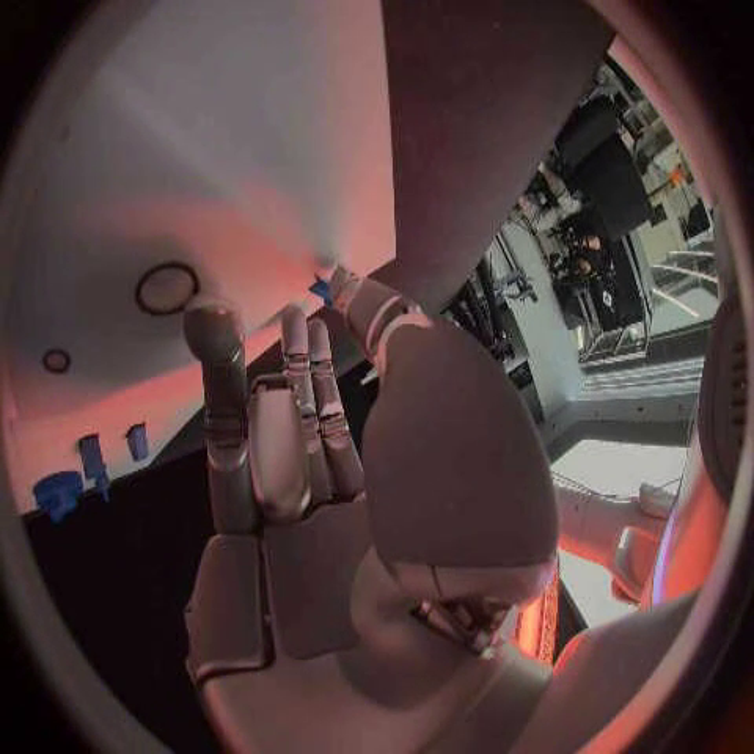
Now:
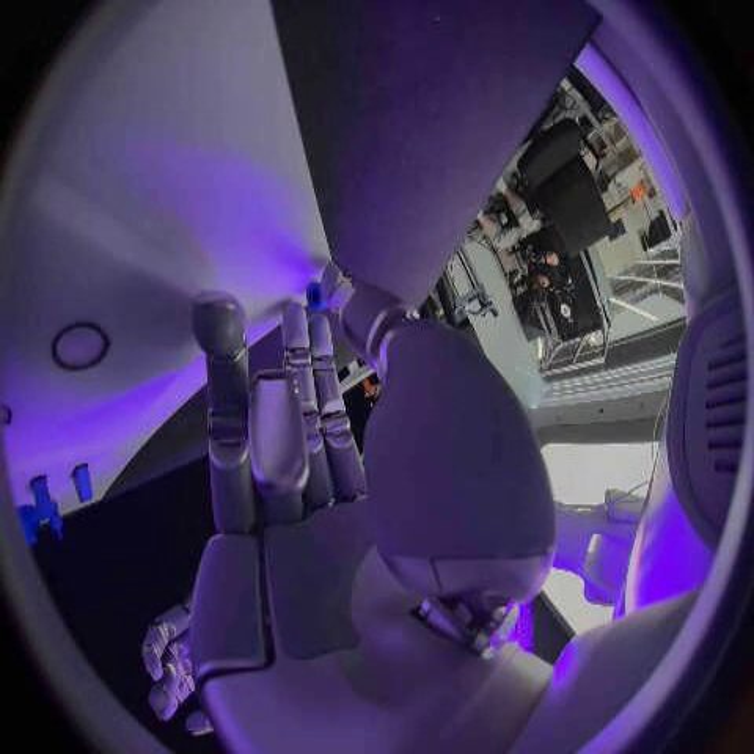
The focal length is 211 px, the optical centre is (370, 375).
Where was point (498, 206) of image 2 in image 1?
[536, 185]
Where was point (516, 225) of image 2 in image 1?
[555, 205]
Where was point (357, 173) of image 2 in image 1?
[422, 153]
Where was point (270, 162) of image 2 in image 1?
[360, 138]
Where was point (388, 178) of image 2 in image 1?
[447, 158]
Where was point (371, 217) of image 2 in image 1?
[429, 193]
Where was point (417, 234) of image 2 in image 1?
[466, 212]
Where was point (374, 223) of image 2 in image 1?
[431, 199]
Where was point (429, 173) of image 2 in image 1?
[481, 154]
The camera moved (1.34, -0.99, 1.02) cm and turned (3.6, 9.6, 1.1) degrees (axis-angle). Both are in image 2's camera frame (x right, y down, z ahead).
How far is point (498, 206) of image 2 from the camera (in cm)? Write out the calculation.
Same point in image 1: (536, 185)
Lens distortion: too large to triangulate
Depth by eye ≈ 194.1 cm
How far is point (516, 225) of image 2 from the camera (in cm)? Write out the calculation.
Same point in image 1: (555, 205)
Lens distortion: too large to triangulate
Depth by eye ≈ 177.0 cm
